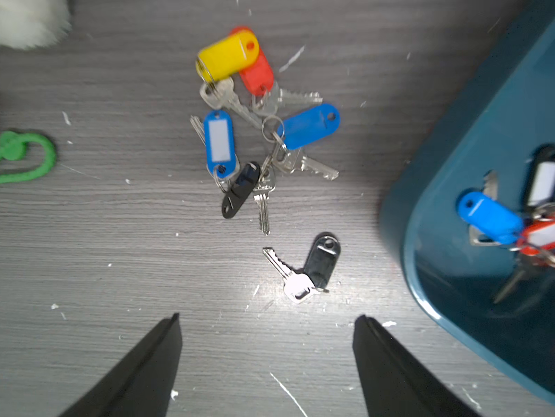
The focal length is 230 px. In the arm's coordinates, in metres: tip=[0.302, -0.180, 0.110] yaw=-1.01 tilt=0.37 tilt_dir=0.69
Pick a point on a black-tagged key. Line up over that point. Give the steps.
Black-tagged key: at (246, 181)
Spot straight below the gripper: (267, 253)
Offset right in the picture ≈ -0.016 m
Offset up in the picture ≈ 0.056 m
Picture right, in the arm's axes = (cos(yaw), sin(yaw)) = (cos(-1.01), sin(-1.01)) = (0.532, -0.847)
Picture up, in the arm's axes = (-sin(yaw), cos(yaw)) = (0.847, 0.532)
Move = offset right × picture right + offset up × picture up = -0.016 × (0.532, -0.847) + 0.056 × (0.847, 0.532) = (0.039, 0.043) m
Target = tip + move = (0.302, -0.180) + (0.039, 0.043) = (0.341, -0.137) m
Length of the move = √(0.039² + 0.043²) = 0.058 m
Lined up already (within 0.02 m)? 0.058 ≥ 0.02, so no
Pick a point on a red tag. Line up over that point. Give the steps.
Red tag: at (257, 75)
Spot straight below the gripper: (267, 253)
Offset right in the picture ≈ -0.007 m
Offset up in the picture ≈ 0.128 m
Picture right, in the arm's axes = (cos(yaw), sin(yaw)) = (cos(-1.01), sin(-1.01)) = (0.532, -0.847)
Picture up, in the arm's axes = (-sin(yaw), cos(yaw)) = (0.847, 0.532)
Move = offset right × picture right + offset up × picture up = -0.007 × (0.532, -0.847) + 0.128 × (0.847, 0.532) = (0.105, 0.074) m
Target = tip + move = (0.302, -0.180) + (0.105, 0.074) = (0.407, -0.106) m
Length of the move = √(0.105² + 0.074²) = 0.128 m
Lined up already (within 0.02 m)? 0.128 ≥ 0.02, so no
